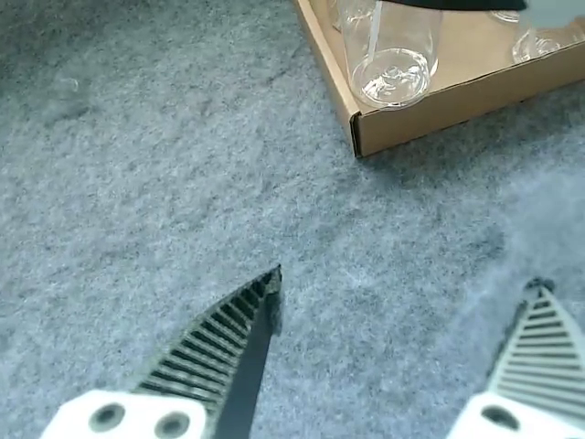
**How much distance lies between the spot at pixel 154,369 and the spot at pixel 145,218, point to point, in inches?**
roughly 6.6 inches

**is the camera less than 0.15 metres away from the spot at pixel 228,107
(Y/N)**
N

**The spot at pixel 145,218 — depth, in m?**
roughly 0.243 metres

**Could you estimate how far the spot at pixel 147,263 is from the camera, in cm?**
roughly 23.1 centimetres

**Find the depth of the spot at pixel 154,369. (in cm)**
roughly 8.9 centimetres

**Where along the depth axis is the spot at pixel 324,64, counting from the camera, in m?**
roughly 0.218 metres

